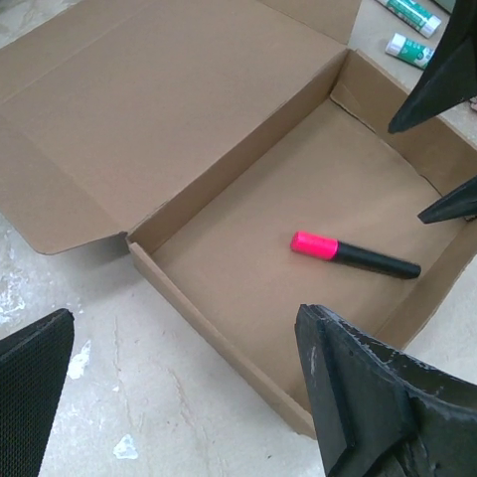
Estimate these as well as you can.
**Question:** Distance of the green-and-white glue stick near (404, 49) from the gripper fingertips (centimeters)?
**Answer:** ~41.7 cm

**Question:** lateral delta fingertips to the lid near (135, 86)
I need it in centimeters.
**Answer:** 5.8 cm left

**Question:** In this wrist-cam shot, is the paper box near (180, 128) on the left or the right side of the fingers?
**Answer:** Left

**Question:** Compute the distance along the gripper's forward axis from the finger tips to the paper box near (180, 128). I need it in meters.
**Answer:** ~0.209 m

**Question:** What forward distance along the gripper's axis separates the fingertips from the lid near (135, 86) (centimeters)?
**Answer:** ~25.6 cm

